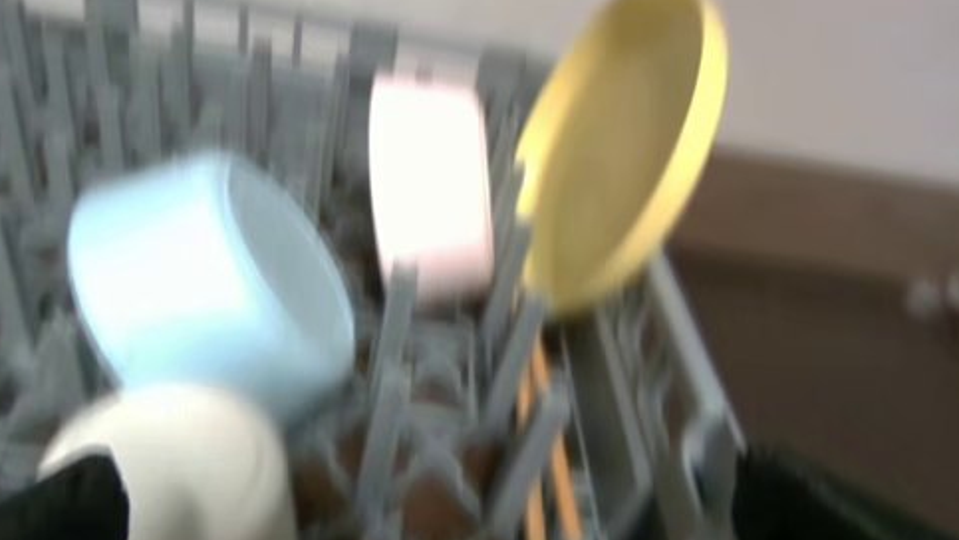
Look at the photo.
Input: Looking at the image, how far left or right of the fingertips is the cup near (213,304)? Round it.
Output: left: 6 cm
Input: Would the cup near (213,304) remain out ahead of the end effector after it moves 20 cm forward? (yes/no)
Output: no
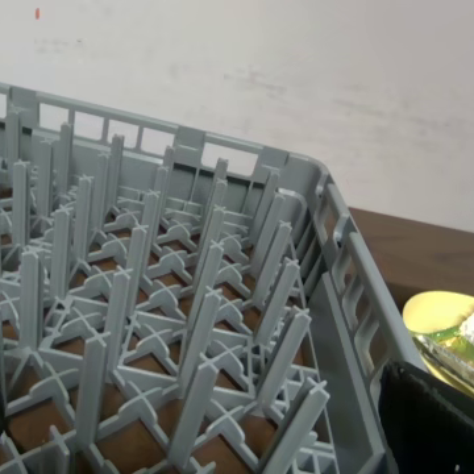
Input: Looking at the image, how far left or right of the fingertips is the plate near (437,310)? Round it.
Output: right: 25 cm
